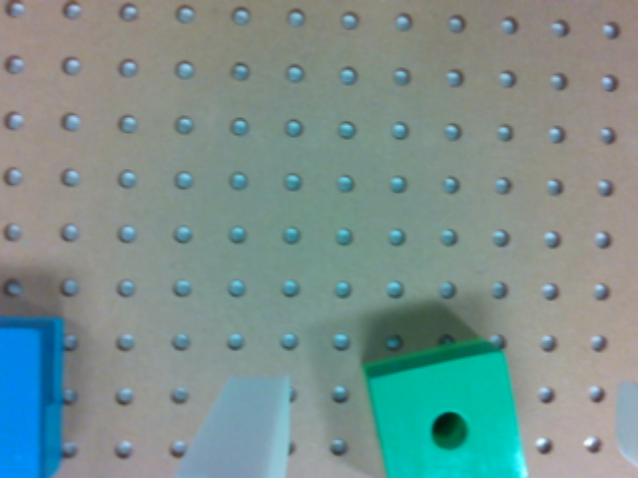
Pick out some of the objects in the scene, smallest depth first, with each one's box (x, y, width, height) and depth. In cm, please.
1. blue plastic block: [0, 317, 64, 161]; 25.4 cm
2. green block: [363, 339, 165, 139]; 26.6 cm

